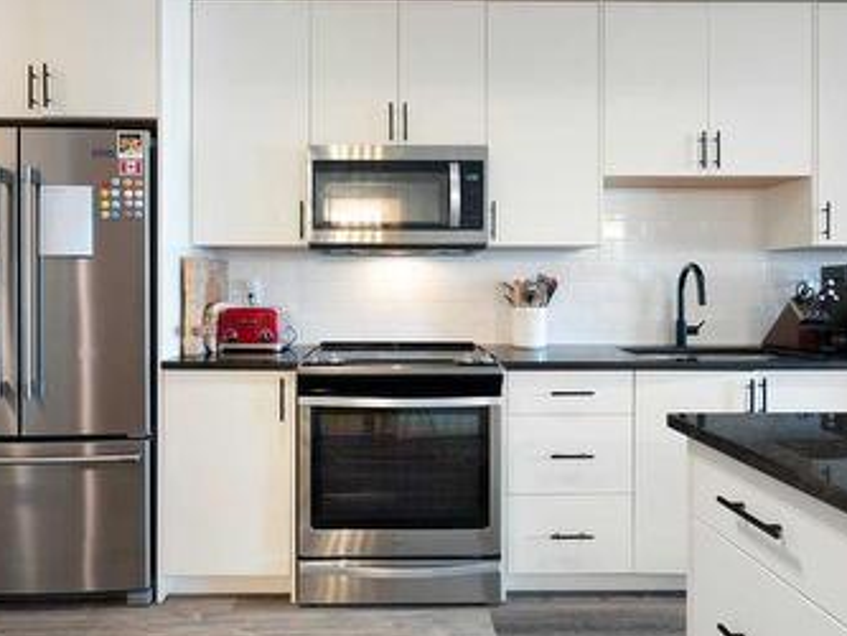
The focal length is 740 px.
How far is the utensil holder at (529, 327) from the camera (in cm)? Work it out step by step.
Edge pixels: (529, 306), (529, 349)
Physical size ≈ 18.6 cm
Apparent size = 349 − 306 = 43 px
Depth = focal length × physical size ÷ apparent size = 740 × 18.6 ÷ 43 = 320.1 cm
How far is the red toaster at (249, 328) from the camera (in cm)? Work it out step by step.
Edge pixels: (214, 328), (283, 328)
Physical size ≈ 27.6 cm
Apparent size = 283 − 214 = 69 px
Depth = focal length × physical size ÷ apparent size = 740 × 27.6 ÷ 69 = 296.0 cm
